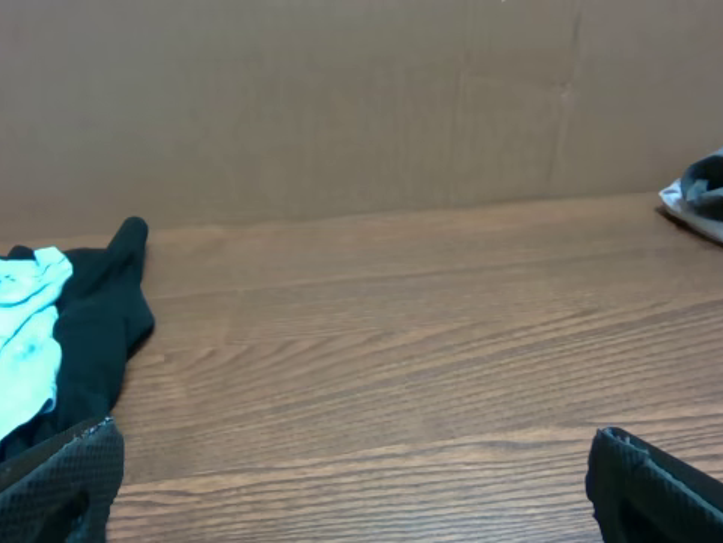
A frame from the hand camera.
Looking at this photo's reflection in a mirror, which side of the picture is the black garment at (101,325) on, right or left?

right

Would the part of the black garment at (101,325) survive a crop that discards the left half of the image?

no

